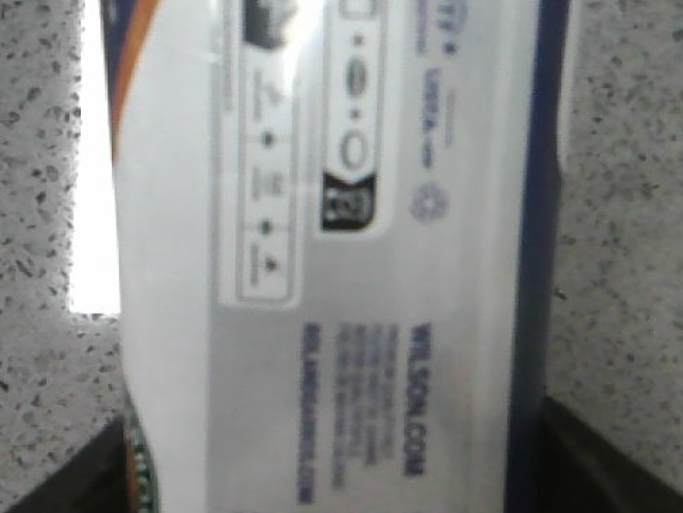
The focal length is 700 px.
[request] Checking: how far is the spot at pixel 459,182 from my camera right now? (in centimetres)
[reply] Approximately 8.1 centimetres.
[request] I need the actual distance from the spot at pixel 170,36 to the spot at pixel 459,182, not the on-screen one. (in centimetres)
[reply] Around 3.6 centimetres.
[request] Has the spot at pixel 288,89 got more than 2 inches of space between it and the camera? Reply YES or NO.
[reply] YES
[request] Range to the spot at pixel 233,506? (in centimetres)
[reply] 7.8 centimetres, roughly.
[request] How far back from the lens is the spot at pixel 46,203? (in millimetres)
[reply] Approximately 160 millimetres.
